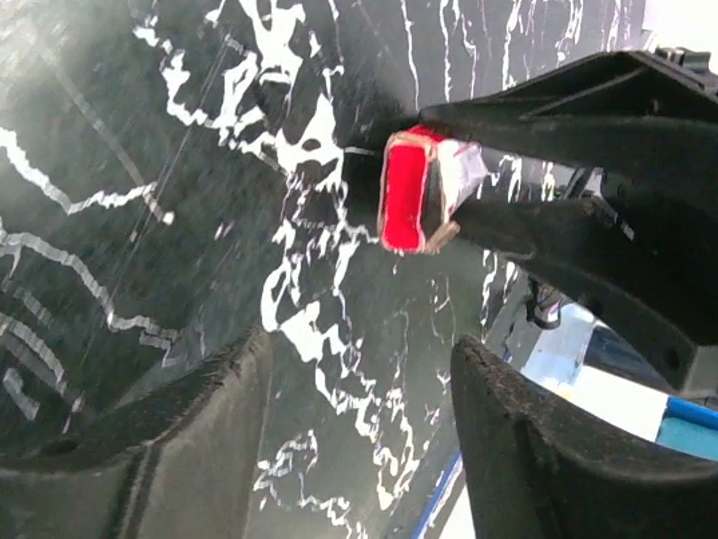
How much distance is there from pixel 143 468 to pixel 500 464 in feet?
0.167

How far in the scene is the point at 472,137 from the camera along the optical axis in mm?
203

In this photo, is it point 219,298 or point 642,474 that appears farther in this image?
point 219,298

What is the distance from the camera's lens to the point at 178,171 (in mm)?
138

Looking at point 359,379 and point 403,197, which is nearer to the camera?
point 403,197

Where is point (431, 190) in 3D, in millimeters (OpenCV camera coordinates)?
(24, -26, 192)

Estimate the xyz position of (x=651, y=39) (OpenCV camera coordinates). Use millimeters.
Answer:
(332, -261, 644)

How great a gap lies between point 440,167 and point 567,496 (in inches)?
5.72

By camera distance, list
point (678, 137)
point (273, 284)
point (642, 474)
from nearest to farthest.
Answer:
point (642, 474) < point (678, 137) < point (273, 284)

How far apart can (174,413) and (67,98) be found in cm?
6.6

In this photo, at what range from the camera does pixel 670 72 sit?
0.184 m

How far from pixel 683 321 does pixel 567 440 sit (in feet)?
0.397

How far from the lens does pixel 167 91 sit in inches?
5.10

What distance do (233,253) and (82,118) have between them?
0.058 meters

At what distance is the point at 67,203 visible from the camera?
0.384ft

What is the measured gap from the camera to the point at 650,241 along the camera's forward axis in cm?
20.4

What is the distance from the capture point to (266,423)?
0.659 feet

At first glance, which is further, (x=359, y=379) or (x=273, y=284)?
(x=359, y=379)

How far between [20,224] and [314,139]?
0.091m

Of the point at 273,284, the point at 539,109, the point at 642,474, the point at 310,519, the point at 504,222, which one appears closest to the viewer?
the point at 642,474

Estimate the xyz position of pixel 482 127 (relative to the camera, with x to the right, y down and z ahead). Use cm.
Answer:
(4.3, -4.9, 19.9)

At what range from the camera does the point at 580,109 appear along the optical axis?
0.199 meters

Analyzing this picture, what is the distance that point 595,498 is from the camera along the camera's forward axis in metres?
0.052
